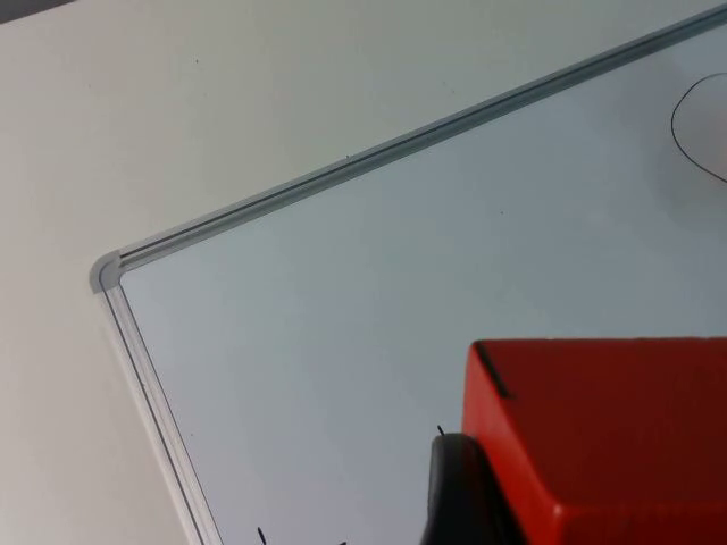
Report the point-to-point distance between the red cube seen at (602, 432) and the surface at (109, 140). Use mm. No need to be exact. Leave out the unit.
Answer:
495
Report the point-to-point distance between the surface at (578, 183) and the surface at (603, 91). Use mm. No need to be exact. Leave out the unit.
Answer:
88
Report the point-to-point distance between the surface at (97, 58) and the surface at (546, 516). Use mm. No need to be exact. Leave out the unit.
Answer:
559
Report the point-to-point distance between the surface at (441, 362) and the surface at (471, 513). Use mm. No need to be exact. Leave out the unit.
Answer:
367
